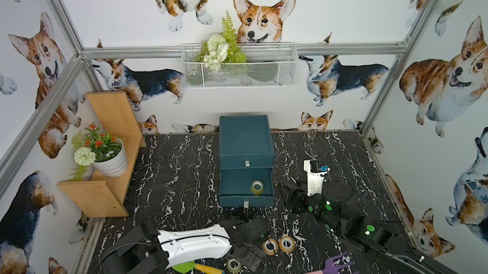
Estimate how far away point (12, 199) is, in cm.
64.5
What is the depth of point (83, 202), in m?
0.883
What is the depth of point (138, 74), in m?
1.031
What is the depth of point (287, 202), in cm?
67.2
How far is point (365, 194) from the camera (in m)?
1.021
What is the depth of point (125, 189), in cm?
95.6
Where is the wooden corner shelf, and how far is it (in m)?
(103, 195), 0.839 m
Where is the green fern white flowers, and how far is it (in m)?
(218, 49), 0.804 m
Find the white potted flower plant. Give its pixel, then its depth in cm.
(93, 148), 88.9 cm
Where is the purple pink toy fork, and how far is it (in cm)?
(332, 270), 83.9 cm
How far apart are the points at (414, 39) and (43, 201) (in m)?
1.319
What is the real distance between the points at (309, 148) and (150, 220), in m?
0.749
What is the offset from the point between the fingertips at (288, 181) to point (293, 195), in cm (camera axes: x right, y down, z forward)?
-0.7, 2.4, -9.2
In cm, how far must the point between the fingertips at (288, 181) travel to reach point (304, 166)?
9.8
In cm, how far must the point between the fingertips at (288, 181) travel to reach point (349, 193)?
22.3
